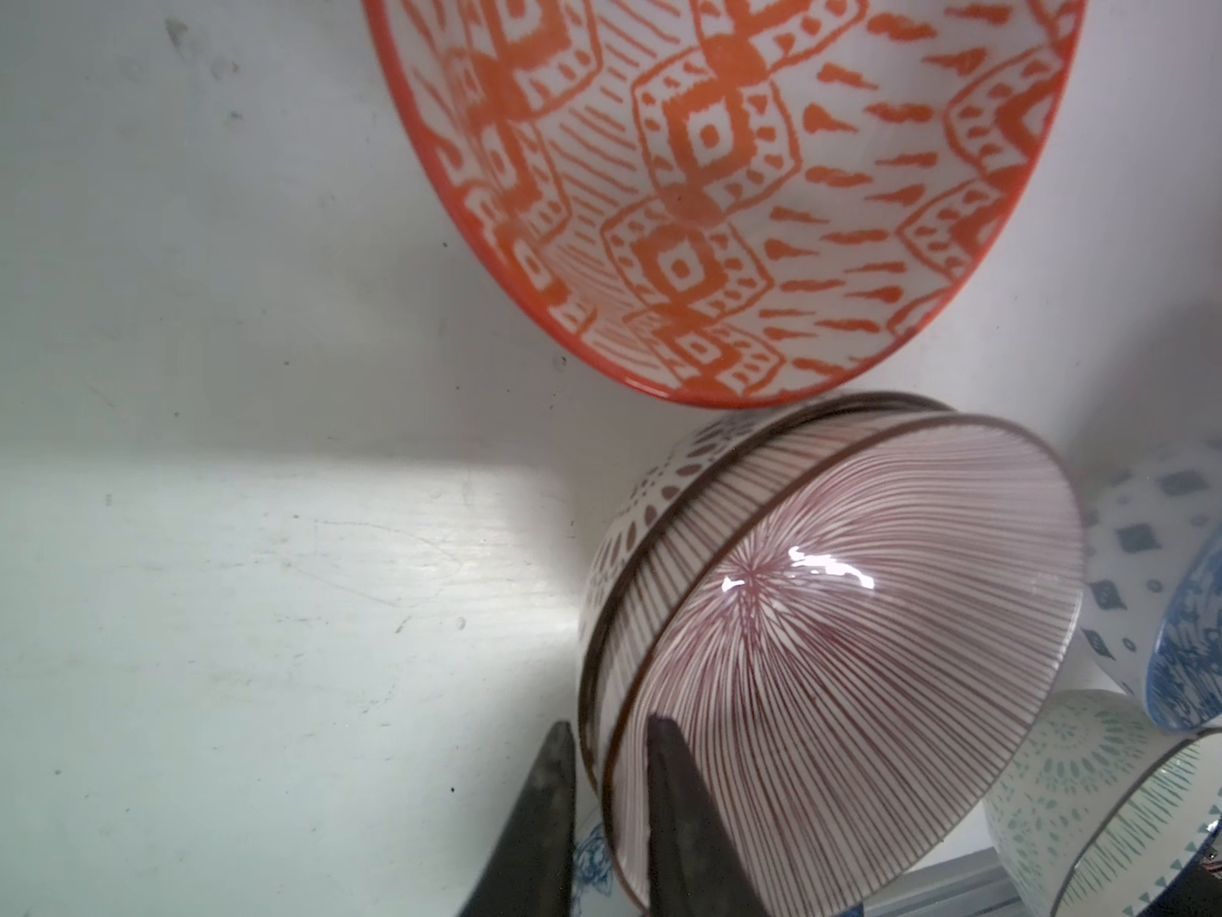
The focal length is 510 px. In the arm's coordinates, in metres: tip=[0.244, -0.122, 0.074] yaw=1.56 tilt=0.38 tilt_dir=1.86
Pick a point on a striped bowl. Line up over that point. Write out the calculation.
Striped bowl: pixel (848, 606)
Spot straight below the gripper: (617, 743)
Gap right in the picture ≈ 0.084 m
Gap up in the picture ≈ -0.014 m (measured in the arm's xy plane; from this camera angle, the point appears above the landing spot)
Picture right, in the arm's axes = (cos(yaw), sin(yaw)) = (cos(1.56), sin(1.56)) = (0.011, 1.000)
Picture up, in the arm's axes = (-sin(yaw), cos(yaw)) = (-1.000, 0.011)
Move = gap right × picture right + gap up × picture up = 0.084 × (0.011, 1.000) + (-0.014) × (-1.000, 0.011) = (0.015, 0.084) m
New position = tip + move = (0.244, -0.122) + (0.015, 0.084) = (0.259, -0.038) m
Distance to move = √(0.015² + 0.084²) = 0.085 m
Lined up before moving (within 0.02 m)? 0.085 ≥ 0.02, so no
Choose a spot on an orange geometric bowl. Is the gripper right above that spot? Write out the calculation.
Orange geometric bowl: pixel (730, 183)
Spot straight below the gripper: (617, 743)
Gap right in the picture ≈ 0.049 m
Gap up in the picture ≈ 0.095 m
Picture right, in the arm's axes = (cos(yaw), sin(yaw)) = (cos(1.56), sin(1.56)) = (0.011, 1.000)
Picture up, in the arm's axes = (-sin(yaw), cos(yaw)) = (-1.000, 0.011)
Move = gap right × picture right + gap up × picture up = 0.049 × (0.011, 1.000) + 0.095 × (-1.000, 0.011) = (-0.094, 0.050) m
New position = tip + move = (0.244, -0.122) + (-0.094, 0.050) = (0.150, -0.072) m
Distance to move = √((-0.094)² + 0.050²) = 0.106 m
Lined up (within 0.02 m)? 0.106 ≥ 0.02, so no
